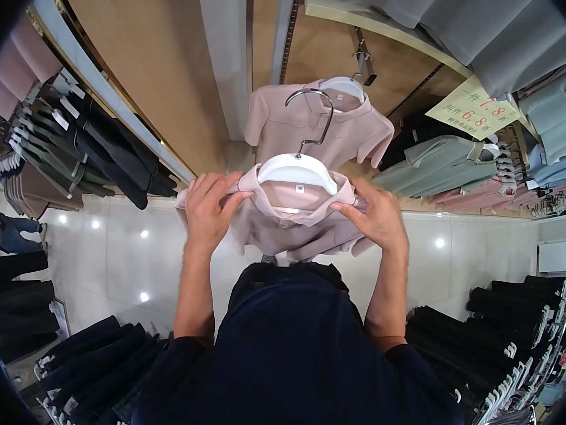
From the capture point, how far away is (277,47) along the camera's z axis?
60.2 cm

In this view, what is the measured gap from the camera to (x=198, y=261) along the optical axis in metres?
0.34

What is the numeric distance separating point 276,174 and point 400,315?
1.167 ft

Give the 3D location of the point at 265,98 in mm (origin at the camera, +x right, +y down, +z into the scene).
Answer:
(-51, -320, 551)

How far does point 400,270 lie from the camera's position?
0.33 metres

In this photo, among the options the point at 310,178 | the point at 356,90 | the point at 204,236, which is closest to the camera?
the point at 310,178

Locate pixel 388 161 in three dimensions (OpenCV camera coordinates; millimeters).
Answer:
(646, -310, 1194)

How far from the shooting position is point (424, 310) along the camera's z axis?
1.49 meters

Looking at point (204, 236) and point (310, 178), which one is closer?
point (310, 178)

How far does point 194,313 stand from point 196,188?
9.03 inches

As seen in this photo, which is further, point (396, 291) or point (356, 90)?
point (356, 90)

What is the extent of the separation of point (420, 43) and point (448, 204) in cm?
170.1

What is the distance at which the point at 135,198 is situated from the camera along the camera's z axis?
607 millimetres

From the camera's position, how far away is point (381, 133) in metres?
0.60

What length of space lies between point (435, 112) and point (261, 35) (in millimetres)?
601

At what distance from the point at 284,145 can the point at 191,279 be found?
614 millimetres

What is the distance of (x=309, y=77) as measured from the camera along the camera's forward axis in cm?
74.8

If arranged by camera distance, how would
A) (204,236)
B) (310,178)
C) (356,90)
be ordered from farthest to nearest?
(356,90) > (204,236) > (310,178)

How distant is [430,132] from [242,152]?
4.334ft

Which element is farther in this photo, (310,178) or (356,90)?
(356,90)

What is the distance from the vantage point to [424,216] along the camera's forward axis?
1724 millimetres

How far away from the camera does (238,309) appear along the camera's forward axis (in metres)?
0.40

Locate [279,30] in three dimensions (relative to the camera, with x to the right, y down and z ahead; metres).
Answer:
(-0.019, -0.600, 0.527)
